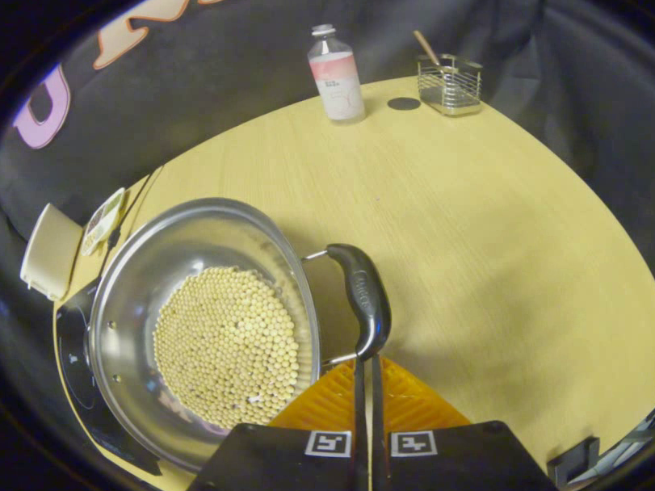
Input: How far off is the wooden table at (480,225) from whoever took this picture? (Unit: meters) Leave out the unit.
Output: 0.208
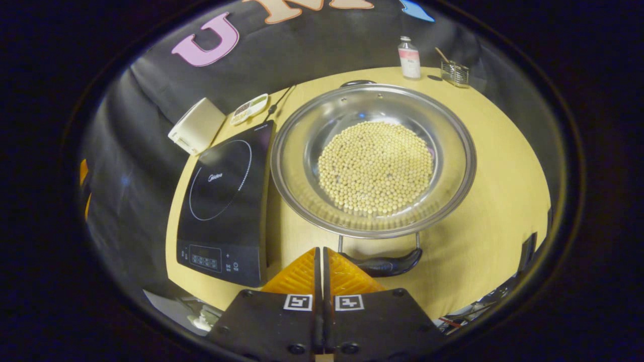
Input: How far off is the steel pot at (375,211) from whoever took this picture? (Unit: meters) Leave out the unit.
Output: 0.207
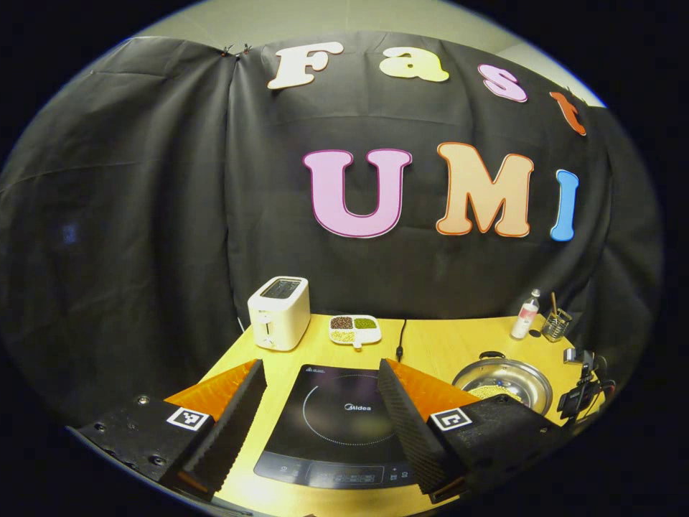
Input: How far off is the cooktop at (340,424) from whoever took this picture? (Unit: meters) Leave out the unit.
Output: 0.288
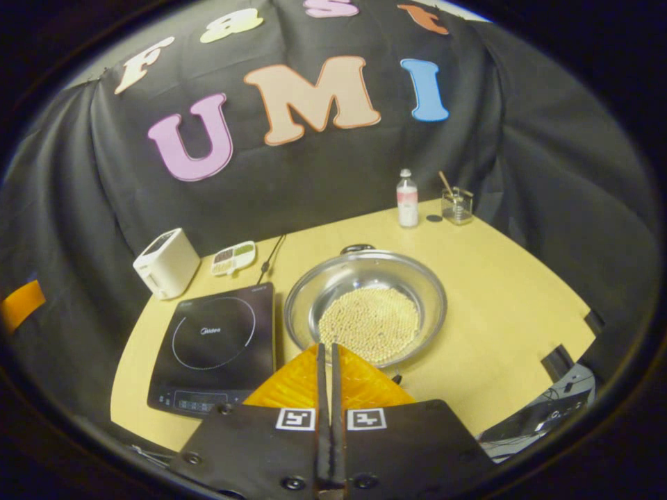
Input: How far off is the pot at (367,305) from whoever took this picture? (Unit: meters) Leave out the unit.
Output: 0.419
